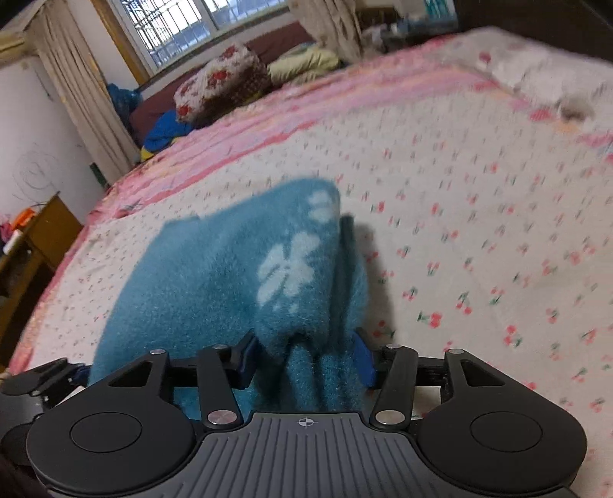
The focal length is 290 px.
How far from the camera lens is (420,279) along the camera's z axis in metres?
0.22

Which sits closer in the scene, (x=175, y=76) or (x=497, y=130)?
(x=497, y=130)

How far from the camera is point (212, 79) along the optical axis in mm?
1321

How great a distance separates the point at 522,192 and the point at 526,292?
0.14m

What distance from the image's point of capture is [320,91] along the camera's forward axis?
2.412ft

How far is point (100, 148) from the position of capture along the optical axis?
1754 millimetres

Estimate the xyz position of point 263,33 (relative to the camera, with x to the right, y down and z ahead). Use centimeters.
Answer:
(-31.4, -165.4, 153.6)

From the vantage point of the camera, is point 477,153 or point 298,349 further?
point 477,153

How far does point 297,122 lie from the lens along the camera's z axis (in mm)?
612

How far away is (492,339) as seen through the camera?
0.17m

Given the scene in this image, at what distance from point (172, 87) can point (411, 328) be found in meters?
2.31

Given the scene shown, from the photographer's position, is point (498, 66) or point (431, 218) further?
point (498, 66)

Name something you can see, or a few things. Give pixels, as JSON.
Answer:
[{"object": "wooden cabinet", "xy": [35, 245]}]

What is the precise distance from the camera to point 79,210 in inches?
69.36

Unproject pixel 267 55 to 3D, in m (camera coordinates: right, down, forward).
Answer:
(-0.273, -1.421, 1.554)

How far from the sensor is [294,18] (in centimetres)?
144.9

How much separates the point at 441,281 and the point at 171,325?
7.71 inches

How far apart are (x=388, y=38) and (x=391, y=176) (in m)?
1.50
